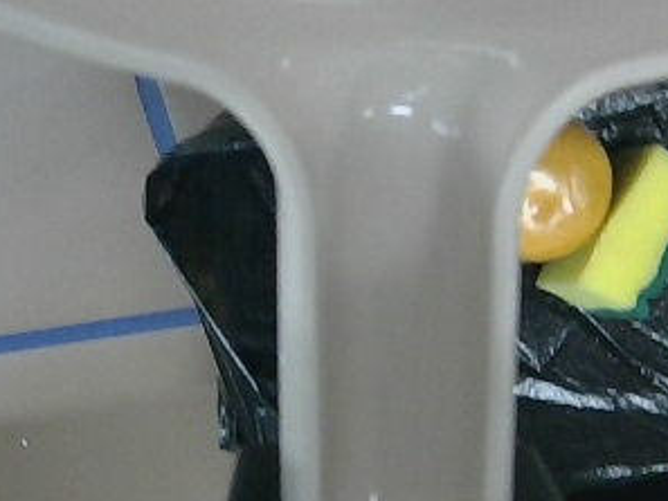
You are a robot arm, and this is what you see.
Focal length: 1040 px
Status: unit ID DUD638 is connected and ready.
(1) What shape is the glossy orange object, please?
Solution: Round, like a ball
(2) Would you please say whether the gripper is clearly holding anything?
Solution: No, the gripper doesn't appear to be clearly holding anything.
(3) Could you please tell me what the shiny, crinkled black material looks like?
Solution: A black plastic bag
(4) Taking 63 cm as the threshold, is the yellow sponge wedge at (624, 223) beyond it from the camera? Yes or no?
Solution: No
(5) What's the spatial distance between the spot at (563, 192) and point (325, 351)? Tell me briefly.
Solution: roughly 26.5 cm
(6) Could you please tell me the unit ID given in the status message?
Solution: DUD638
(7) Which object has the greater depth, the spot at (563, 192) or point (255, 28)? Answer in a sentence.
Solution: The spot at (563, 192) lies farther out.
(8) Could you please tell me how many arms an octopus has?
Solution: An octopus has eight arms.
